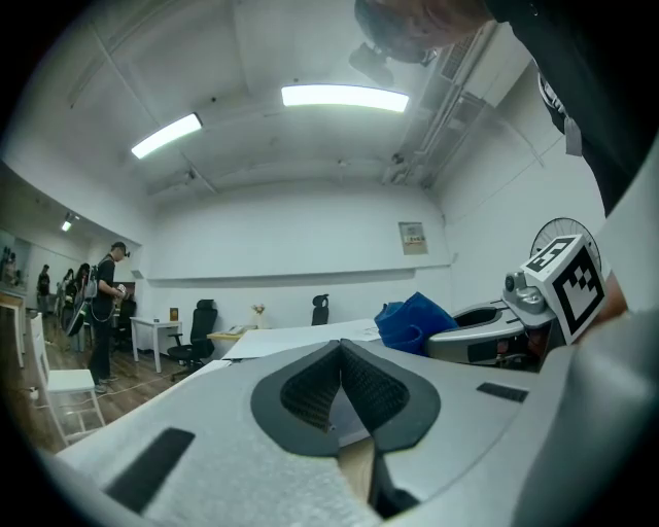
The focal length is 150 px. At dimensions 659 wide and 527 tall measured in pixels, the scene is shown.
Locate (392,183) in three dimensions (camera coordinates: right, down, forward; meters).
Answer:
(1.058, -1.437, 2.526)

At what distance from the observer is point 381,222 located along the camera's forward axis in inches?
91.99

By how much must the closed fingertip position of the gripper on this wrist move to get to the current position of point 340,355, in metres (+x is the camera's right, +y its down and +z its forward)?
(-0.003, 0.012, -0.010)

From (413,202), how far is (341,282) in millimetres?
1892

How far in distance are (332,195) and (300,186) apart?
1.809 feet

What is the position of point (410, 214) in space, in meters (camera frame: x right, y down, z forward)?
(1.286, -0.825, 2.410)

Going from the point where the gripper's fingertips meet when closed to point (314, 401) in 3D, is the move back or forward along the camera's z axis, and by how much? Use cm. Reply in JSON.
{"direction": "back", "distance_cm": 3.8}

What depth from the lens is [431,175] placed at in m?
2.33

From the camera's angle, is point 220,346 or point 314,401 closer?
point 314,401

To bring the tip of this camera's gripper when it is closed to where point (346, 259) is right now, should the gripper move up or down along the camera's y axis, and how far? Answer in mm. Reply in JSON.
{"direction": "up", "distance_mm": 103}

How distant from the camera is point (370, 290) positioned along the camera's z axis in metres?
2.18

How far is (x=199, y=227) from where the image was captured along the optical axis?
7.024ft

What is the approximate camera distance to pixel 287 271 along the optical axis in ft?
6.90

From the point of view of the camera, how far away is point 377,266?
219.8 centimetres

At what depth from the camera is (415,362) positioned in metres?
0.07

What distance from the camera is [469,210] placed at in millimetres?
1810

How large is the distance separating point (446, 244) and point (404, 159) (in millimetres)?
1575

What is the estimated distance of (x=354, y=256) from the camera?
7.227ft

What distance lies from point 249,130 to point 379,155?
1962 mm

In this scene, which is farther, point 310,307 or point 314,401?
point 310,307

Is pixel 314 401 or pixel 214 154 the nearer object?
pixel 314 401

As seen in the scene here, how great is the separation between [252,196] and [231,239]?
0.81 m

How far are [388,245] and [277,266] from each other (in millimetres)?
1654

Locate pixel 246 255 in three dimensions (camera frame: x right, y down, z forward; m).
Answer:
(-1.278, -0.112, 2.107)

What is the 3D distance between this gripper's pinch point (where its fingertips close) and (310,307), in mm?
2086
